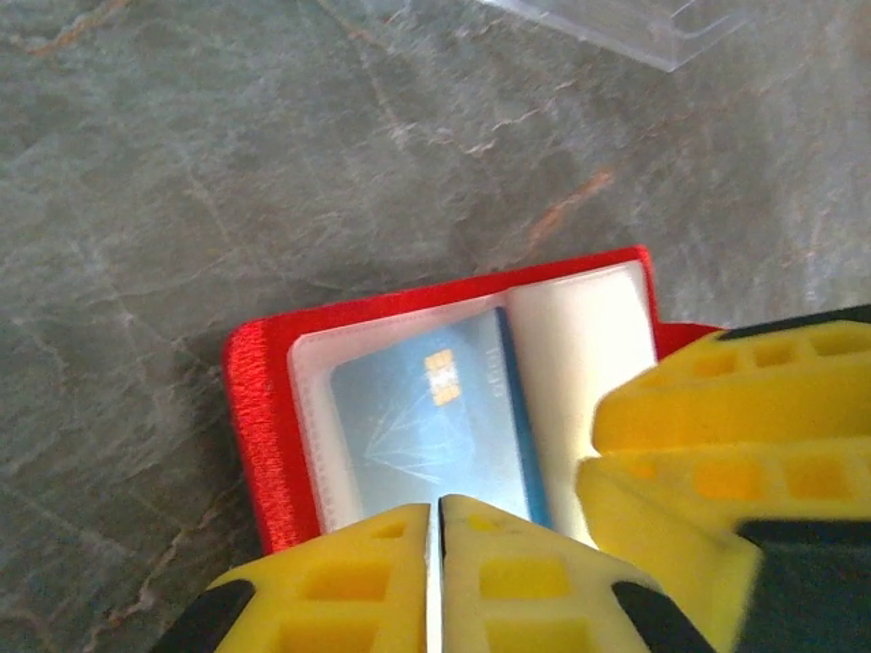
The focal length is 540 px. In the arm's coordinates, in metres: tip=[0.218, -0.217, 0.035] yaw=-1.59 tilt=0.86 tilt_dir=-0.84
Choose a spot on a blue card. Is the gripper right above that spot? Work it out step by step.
Blue card: pixel (430, 407)
Where the gripper would land: (375, 506)
Error right in the picture ≈ 0.016 m
Error up in the picture ≈ 0.019 m
Picture right, in the arm's axes = (cos(yaw), sin(yaw)) = (cos(-1.59), sin(-1.59)) = (-0.019, -1.000)
Picture up, in the arm's axes = (-sin(yaw), cos(yaw)) = (1.000, -0.019)
Move = error right × picture right + error up × picture up = 0.016 × (-0.019, -1.000) + 0.019 × (1.000, -0.019) = (0.019, -0.016) m
Target = tip + move = (0.218, -0.217) + (0.019, -0.016) = (0.237, -0.233) m
Length of the move = √(0.019² + (-0.016)²) = 0.025 m
Lined up (within 0.02 m)? 0.025 ≥ 0.02, so no
